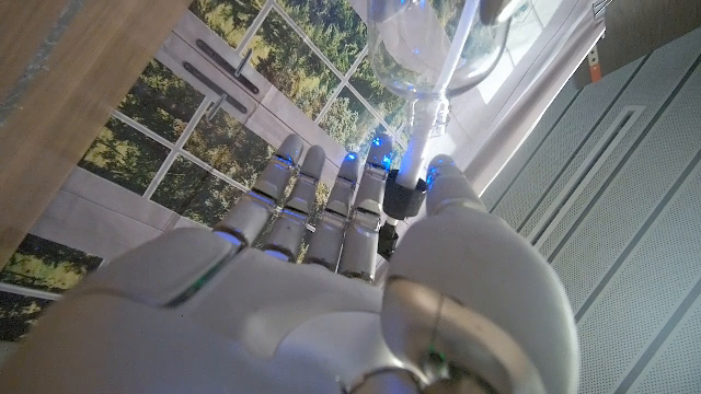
Estimate depth: the spot at (90, 51). Roughly is fine. Spell it out. Answer: Twenty-seven centimetres.
Quick one: depth of the spot at (606, 209)? Roughly is fine. Spell it out. Answer: One hundred twelve centimetres.
Looking at this photo, what's the depth of the spot at (168, 220)? Roughly is fine. Spell it out. Answer: Fifty-three centimetres.
Please compute the straight-line distance between the spot at (168, 220) and the spot at (543, 122). Roughly is fine. Spell it out. Answer: One hundred ninety-six centimetres.
